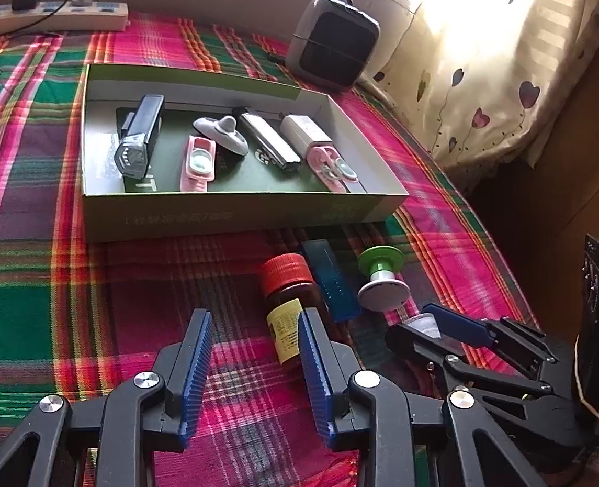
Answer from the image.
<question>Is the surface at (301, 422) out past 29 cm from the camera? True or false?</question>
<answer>False</answer>
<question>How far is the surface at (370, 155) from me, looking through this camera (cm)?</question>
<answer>28.8</answer>
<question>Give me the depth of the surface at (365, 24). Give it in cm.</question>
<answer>37.4</answer>
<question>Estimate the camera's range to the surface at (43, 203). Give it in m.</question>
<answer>0.137</answer>
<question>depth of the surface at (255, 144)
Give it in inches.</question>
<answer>10.2</answer>
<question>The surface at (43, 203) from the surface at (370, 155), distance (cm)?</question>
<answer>26.4</answer>
